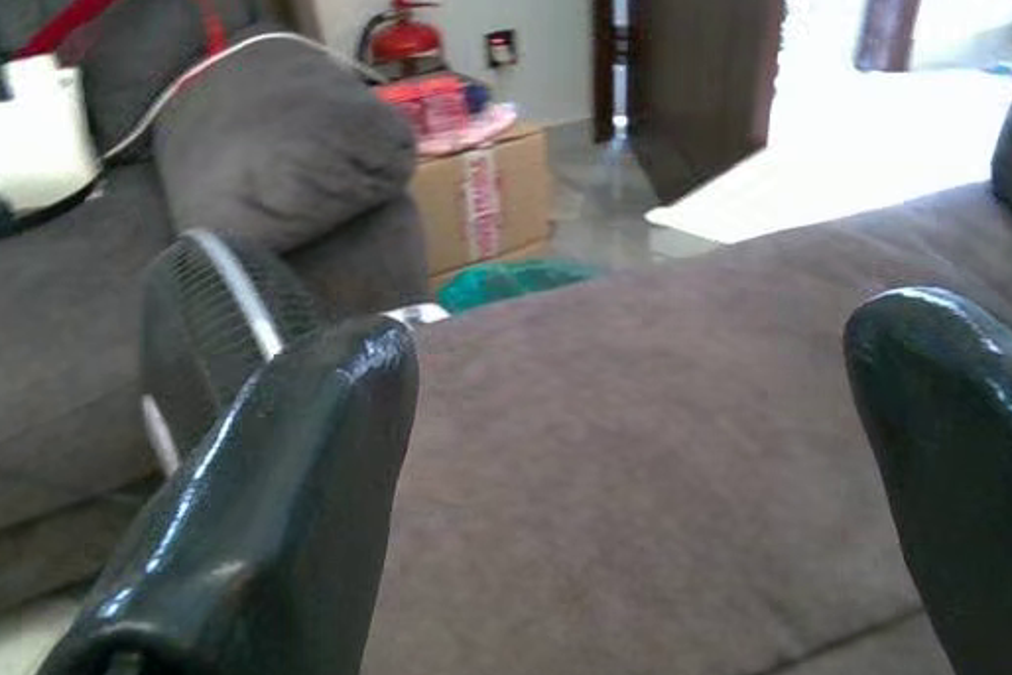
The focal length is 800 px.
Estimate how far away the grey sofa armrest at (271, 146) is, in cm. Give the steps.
Real size ≈ 26.0 cm
Opposite edges: (170, 199), (373, 94)
Size in pixels = sqrt((373 - 170)^2 + (199 - 94)^2) = 229 px
Depth = focal length * real size / size in pixels = 800 * 26.0 / 229 = 90.8 cm
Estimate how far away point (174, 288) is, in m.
0.652
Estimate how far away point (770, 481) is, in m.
0.446
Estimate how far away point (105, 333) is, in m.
0.854
